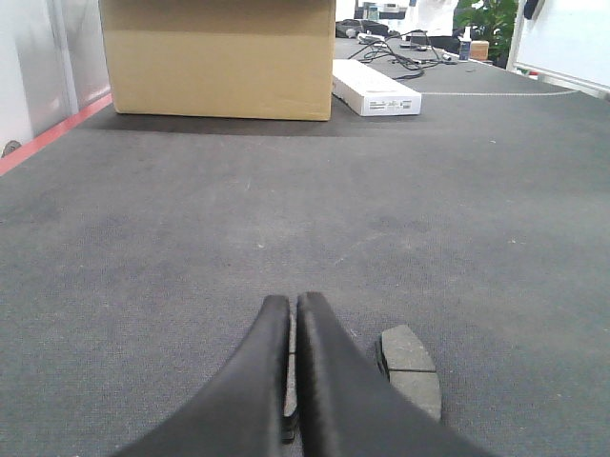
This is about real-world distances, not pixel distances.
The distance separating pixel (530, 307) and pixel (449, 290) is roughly 0.067m.
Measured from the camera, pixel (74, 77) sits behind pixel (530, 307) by 0.649m.
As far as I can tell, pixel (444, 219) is 0.573m from the camera.
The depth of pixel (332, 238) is 0.522m.
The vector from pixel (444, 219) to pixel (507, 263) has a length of 0.106m.
